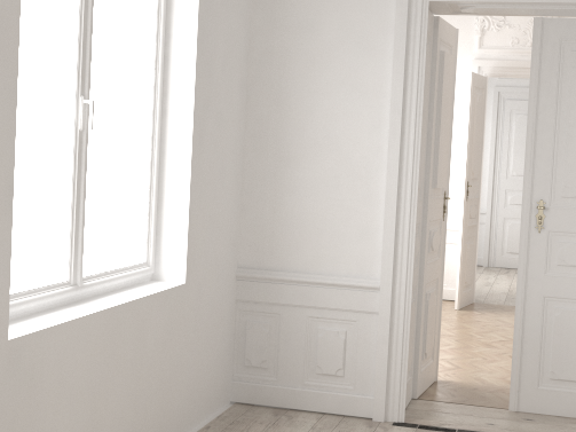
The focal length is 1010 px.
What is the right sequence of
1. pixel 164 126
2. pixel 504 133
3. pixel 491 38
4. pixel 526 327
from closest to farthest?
1. pixel 164 126
2. pixel 526 327
3. pixel 491 38
4. pixel 504 133

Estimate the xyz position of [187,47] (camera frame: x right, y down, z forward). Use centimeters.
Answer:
(-51, -86, 514)

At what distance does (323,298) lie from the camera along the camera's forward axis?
5922 millimetres

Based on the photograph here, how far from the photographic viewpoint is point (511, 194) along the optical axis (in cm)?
1453

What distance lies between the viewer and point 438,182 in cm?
649

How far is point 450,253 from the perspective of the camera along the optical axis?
10.9 m

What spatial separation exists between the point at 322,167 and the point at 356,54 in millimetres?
684

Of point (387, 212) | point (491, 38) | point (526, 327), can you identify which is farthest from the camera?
point (491, 38)

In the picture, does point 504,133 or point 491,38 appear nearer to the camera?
point 491,38

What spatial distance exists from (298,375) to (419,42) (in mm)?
2056

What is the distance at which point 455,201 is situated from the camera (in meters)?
10.9

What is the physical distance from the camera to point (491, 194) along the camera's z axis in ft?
47.8

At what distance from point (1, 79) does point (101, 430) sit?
1.68 m

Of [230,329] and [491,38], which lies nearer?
[230,329]

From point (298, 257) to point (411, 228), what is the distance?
693 mm

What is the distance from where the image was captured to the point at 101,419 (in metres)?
4.32

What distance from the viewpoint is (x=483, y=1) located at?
5.67m

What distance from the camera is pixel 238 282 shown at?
6050 millimetres

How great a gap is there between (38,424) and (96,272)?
3.52ft

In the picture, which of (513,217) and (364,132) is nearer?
(364,132)

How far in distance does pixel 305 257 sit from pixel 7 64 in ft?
9.43

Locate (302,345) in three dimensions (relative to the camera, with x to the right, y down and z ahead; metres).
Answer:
(0.09, 0.76, 5.98)

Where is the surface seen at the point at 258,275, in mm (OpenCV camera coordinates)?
(-176, 352, 5995)
